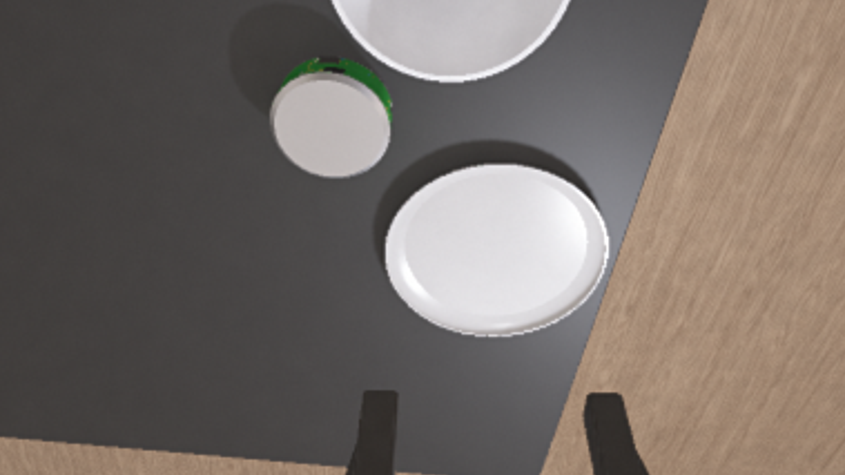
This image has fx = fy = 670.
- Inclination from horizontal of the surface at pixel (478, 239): 0°
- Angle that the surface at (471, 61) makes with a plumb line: 24°
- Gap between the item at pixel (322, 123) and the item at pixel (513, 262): 4.6 centimetres
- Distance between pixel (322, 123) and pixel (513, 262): 21.1 centimetres
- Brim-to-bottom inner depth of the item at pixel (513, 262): 1.1 centimetres
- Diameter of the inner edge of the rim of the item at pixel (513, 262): 18.3 centimetres
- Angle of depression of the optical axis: 52°
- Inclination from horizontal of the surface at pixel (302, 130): 0°
